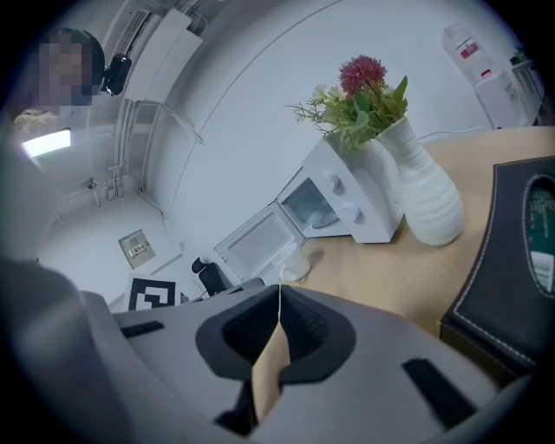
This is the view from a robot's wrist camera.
Please tell me the depth of the cup near <295, 264> as seen from the camera. Use cm. Reply in plain English.
Answer: The picture puts the cup near <295, 264> at a depth of 37.1 cm.
Estimate the distance between the camera and the spot at pixel <218, 160>. Use cm. Reply in plain English.
Answer: From the lens, the spot at pixel <218, 160> is about 117.8 cm away.
Camera distance of the spot at pixel <200, 251> (cm)? Reply in plain English.
Answer: The spot at pixel <200, 251> sits 187.9 cm from the camera.
Distance from camera to the spot at pixel <205, 274>: does it exceed 100 cm?
Answer: Yes
Let me know the depth of the spot at pixel <176, 234>. Use cm. Reply in plain English.
Answer: The estimated depth of the spot at pixel <176, 234> from the camera is 206.0 cm.
The spot at pixel <198, 133> farther than the spot at pixel <296, 143> by (cm)? Reply in plain English.
Answer: Behind the spot at pixel <296, 143>, at a greater camera distance, sits the spot at pixel <198, 133>, by 29.1 cm.
So how far away from us is the spot at pixel <192, 118> in this picture (cm)? Reply in plain English.
Answer: The spot at pixel <192, 118> has a depth from the camera of 111.7 cm.
I'm wondering how far the cup near <295, 264> is from the spot at pixel <176, 234>. Use cm. Reply in plain English.
Answer: From the spot at pixel <176, 234> to the cup near <295, 264> it is 259.5 cm.
